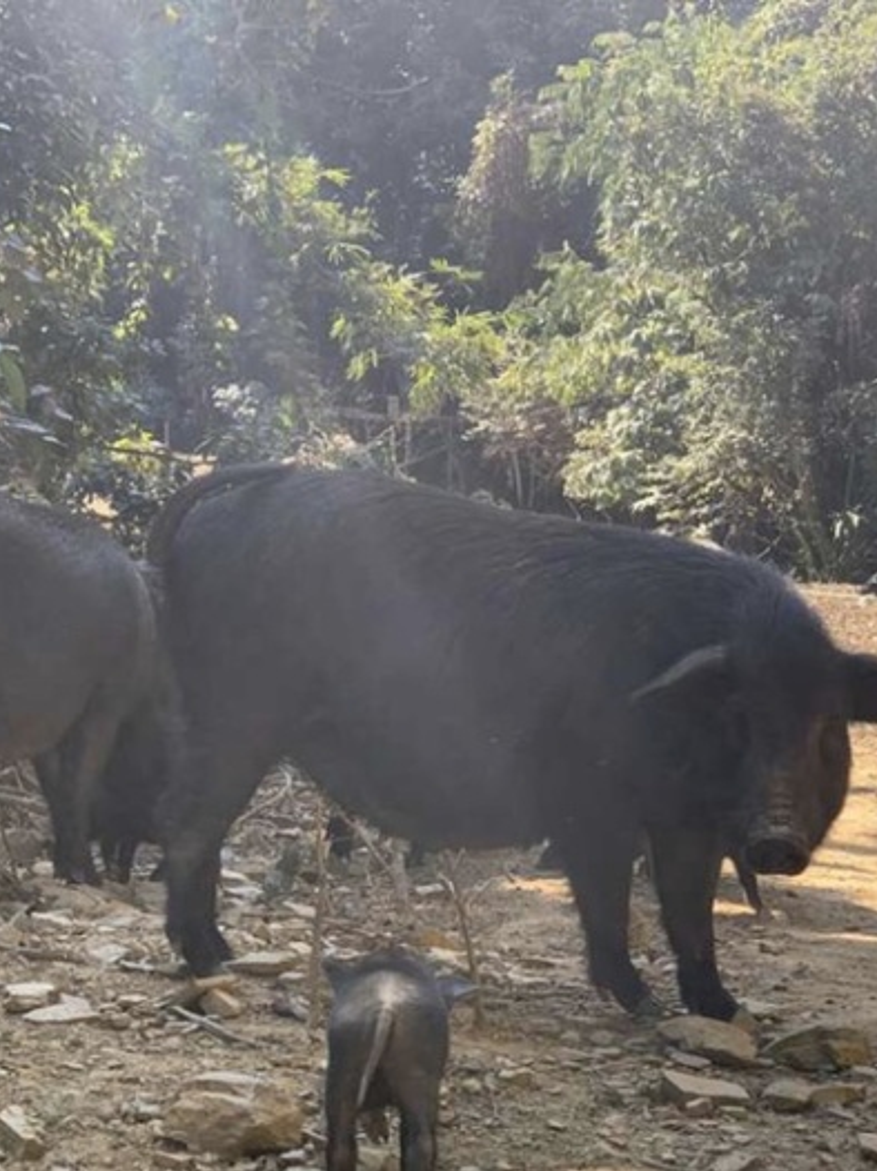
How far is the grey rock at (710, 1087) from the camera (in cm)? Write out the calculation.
Edges: (658, 1083), (752, 1101)
True size ≈ 21.3 cm
Size in pixels = √((752 − 658)² + (1101 − 1083)²) = 96 px
Focal length ≈ 2180 px
Distance from the camera = focal length × true size / size in pixels = 2180 × 21.3 / 96 = 483.7 cm
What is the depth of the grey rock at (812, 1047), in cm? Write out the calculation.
Edges: (765, 1047), (873, 1047)
True size ≈ 26.2 cm
Size in pixels = 873 − 765 = 108 px
Distance from the camera = focal length × true size / size in pixels = 2180 × 26.2 / 108 = 528.9 cm
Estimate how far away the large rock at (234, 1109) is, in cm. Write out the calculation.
Edges: (164, 1109), (302, 1135)
True size ≈ 26.0 cm
Size in pixels = √((302 − 164)² + (1135 − 1109)²) = 140 px
Distance from the camera = focal length × true size / size in pixels = 2180 × 26.0 / 140 = 404.9 cm
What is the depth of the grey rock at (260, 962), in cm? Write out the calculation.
Edges: (228, 965), (300, 963)
True size ≈ 18.7 cm
Size in pixels = √((300 − 228)² + (965 − 963)²) = 72 px
Distance from the camera = focal length × true size / size in pixels = 2180 × 18.7 / 72 = 566.2 cm
